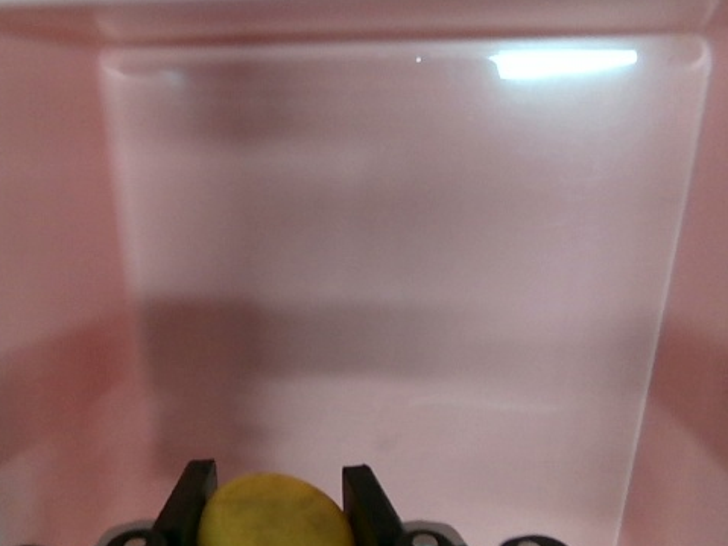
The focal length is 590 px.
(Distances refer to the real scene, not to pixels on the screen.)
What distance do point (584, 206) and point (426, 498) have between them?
0.487 feet

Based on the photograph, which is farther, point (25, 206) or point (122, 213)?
point (122, 213)

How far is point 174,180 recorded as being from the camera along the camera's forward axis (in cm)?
23.6

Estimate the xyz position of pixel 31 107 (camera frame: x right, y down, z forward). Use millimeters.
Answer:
(-114, -57, 193)

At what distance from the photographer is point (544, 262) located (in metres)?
0.230

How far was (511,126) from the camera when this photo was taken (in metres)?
0.215

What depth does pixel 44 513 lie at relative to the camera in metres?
0.217

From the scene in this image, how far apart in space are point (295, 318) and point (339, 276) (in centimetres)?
2.8

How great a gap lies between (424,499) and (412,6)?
0.700 feet

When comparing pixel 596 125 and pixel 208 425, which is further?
pixel 208 425

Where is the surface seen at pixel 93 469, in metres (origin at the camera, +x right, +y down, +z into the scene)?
(-0.116, 0.084, 0.242)

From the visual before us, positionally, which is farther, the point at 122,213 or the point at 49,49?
the point at 122,213

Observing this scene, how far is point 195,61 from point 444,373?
0.160 meters

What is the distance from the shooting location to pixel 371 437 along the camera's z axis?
266 mm

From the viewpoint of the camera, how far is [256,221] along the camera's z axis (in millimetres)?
238

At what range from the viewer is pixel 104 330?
0.241 meters

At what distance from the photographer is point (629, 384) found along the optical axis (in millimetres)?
242
